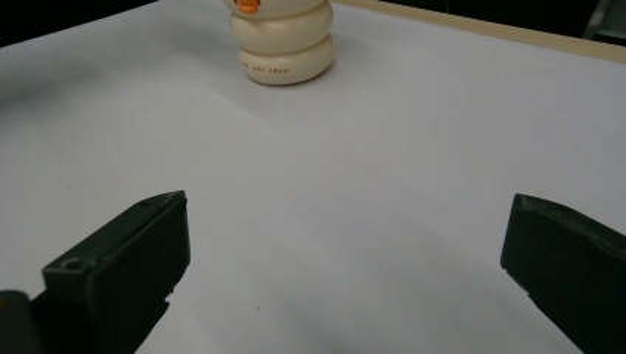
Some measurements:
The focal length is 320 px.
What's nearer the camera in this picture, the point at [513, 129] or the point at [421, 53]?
the point at [513, 129]
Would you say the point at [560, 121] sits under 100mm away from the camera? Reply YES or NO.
NO
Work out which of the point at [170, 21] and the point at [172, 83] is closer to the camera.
the point at [172, 83]
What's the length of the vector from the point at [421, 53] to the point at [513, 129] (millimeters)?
148mm
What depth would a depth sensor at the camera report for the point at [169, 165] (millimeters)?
257mm
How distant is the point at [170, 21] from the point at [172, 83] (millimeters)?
229mm
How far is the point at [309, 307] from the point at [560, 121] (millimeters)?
234mm
